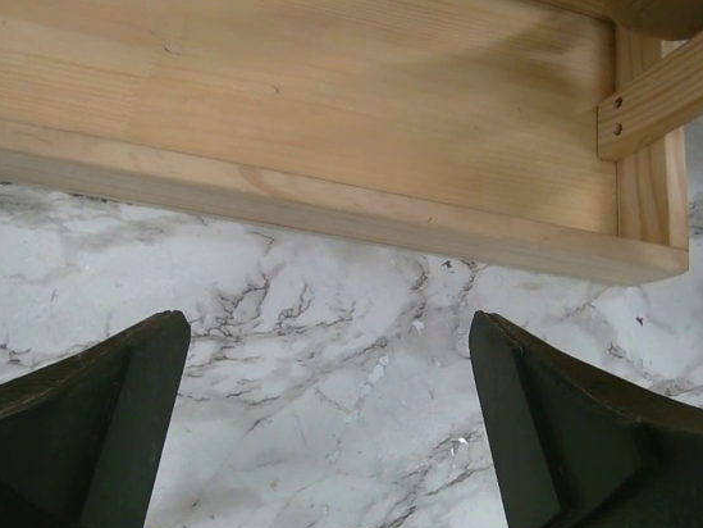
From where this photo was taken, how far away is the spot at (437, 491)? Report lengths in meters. 0.305 m or so.
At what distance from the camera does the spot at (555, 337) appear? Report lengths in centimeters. Maybe 34.5 cm.
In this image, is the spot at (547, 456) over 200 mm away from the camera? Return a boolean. false
